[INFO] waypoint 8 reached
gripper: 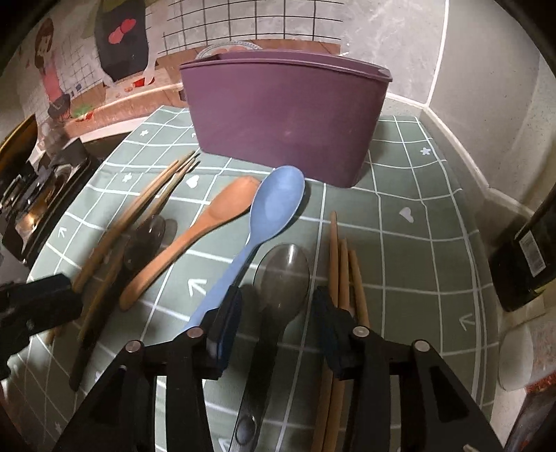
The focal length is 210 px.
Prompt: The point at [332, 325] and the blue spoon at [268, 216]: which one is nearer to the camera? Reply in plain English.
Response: Of the point at [332, 325] and the blue spoon at [268, 216], the lower depth value goes to the point at [332, 325].

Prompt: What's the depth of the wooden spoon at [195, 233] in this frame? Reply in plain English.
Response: The wooden spoon at [195, 233] sits 151 mm from the camera.

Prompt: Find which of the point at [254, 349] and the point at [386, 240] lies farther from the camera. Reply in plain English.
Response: Of the point at [254, 349] and the point at [386, 240], the one farther from the camera is the point at [386, 240].

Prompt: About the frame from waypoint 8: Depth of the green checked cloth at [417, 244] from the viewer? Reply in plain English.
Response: From the look of it, the green checked cloth at [417, 244] is 147 mm from the camera.

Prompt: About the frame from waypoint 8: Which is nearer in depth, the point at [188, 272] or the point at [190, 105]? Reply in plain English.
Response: Comparing the point at [188, 272] and the point at [190, 105], the smaller distance from the camera belongs to the point at [188, 272].

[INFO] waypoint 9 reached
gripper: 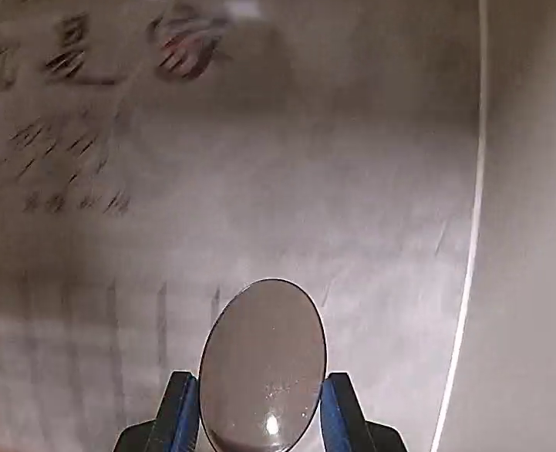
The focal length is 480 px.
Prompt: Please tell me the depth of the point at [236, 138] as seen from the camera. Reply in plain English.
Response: The distance from the camera to the point at [236, 138] is 321 mm.

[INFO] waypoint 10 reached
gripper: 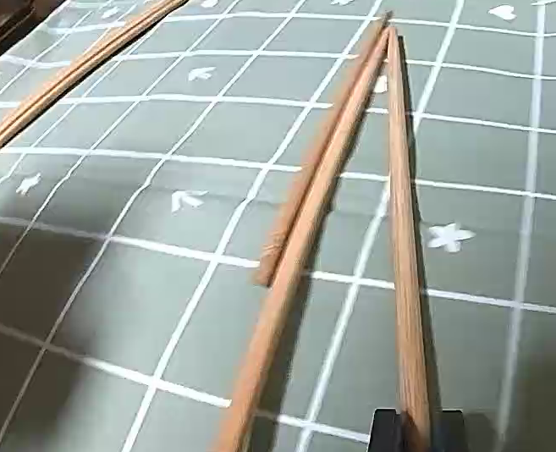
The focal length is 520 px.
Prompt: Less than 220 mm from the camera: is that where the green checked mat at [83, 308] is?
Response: yes

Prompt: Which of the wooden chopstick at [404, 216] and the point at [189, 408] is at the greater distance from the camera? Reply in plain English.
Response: Given the wooden chopstick at [404, 216] and the point at [189, 408], the farther one from the lens is the wooden chopstick at [404, 216].

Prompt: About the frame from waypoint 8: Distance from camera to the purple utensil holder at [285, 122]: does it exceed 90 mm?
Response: yes

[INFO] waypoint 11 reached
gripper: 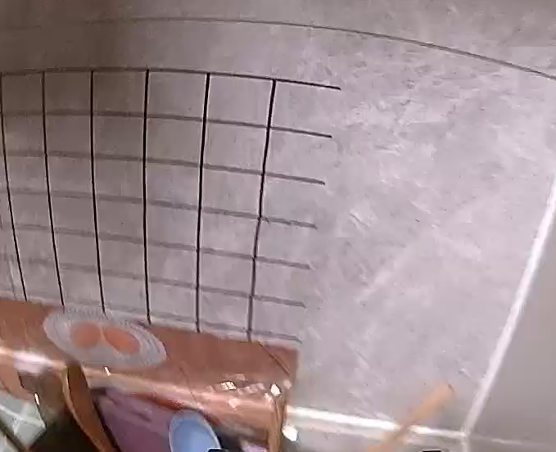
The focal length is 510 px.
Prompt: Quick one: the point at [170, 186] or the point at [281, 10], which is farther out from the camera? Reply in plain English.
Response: From the camera's viewpoint, the farther of the point at [281, 10] and the point at [170, 186] is the point at [170, 186].

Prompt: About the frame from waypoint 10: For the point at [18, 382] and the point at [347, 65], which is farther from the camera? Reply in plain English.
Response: When the point at [18, 382] and the point at [347, 65] are compared by camera distance, the farther is the point at [347, 65].

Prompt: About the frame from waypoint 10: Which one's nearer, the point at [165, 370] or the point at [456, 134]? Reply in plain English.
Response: Comparing the point at [165, 370] and the point at [456, 134], the smaller distance from the camera belongs to the point at [165, 370].

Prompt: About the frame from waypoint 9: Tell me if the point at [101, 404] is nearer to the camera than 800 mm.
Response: yes

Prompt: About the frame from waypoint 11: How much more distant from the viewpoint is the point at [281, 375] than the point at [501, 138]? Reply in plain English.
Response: The range offset of the point at [281, 375] beyond the point at [501, 138] is 97 mm.

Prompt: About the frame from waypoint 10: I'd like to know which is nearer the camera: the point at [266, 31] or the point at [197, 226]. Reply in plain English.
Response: Of the point at [266, 31] and the point at [197, 226], the one in front from the camera's view is the point at [197, 226].

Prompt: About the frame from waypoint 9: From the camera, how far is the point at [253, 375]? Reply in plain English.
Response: Seen from the camera, the point at [253, 375] lies at a depth of 129 mm.

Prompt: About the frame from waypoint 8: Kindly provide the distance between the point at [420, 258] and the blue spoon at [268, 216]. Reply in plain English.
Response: Measured point to point, the point at [420, 258] and the blue spoon at [268, 216] are 124 mm apart.

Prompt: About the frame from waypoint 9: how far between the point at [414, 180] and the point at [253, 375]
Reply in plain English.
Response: The actual distance between the point at [414, 180] and the point at [253, 375] is close to 228 mm.

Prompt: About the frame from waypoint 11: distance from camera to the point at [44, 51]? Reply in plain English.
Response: The distance from the camera to the point at [44, 51] comes out to 311 mm.

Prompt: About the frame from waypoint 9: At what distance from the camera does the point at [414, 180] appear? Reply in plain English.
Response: The point at [414, 180] lies at roughly 320 mm from the camera.

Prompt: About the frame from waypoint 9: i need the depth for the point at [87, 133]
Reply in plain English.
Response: The estimated depth of the point at [87, 133] from the camera is 325 mm.

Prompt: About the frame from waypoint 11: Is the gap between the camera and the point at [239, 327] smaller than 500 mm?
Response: yes

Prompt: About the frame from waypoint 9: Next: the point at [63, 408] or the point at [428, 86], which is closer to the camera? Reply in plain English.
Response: Of the two, the point at [63, 408] and the point at [428, 86], the one nearest the camera is the point at [428, 86].

